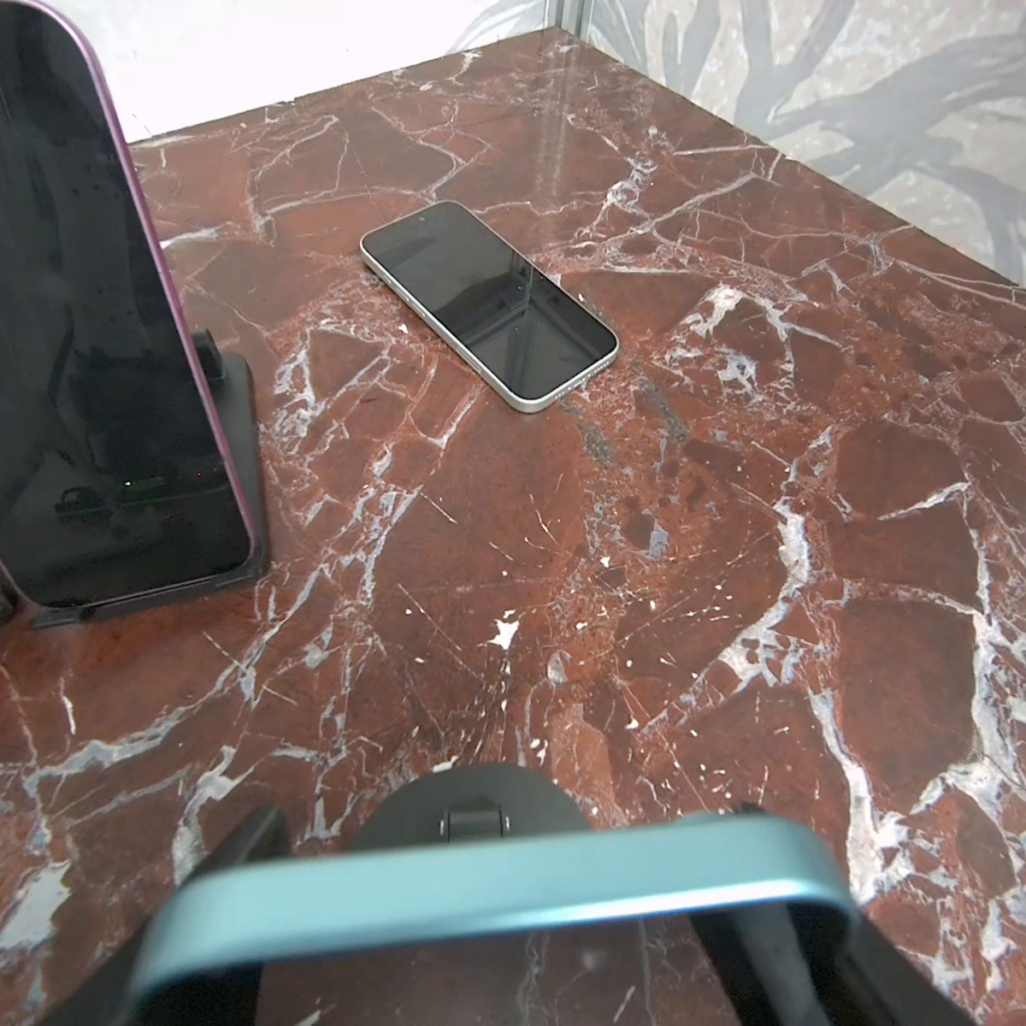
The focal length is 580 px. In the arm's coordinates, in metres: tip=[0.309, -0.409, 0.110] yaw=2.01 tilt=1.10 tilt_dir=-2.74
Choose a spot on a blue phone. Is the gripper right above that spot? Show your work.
Blue phone: pixel (493, 897)
Where the gripper would land: (481, 899)
Error right in the image ≈ -0.005 m (measured parallel to the ground, though from here the point appears right of the landing spot)
Error up in the image ≈ -0.011 m
Image right, in the arm's axes = (cos(yaw), sin(yaw)) = (cos(2.01), sin(2.01)) = (-0.425, 0.905)
Image up, in the arm's axes = (-sin(yaw), cos(yaw)) = (-0.905, -0.425)
Move = error right * image right + error up * image up = -0.005 * (-0.425, 0.905) + (-0.011) * (-0.905, -0.425) = (0.012, 0.000) m
Goal = tip + move = (0.309, -0.409) + (0.012, 0.000) = (0.321, -0.409) m
Distance to move = sqrt(0.012^2 + 0.000^2) = 0.012 m
Lined up (within 0.02 m)? 0.012 < 0.02, so yes
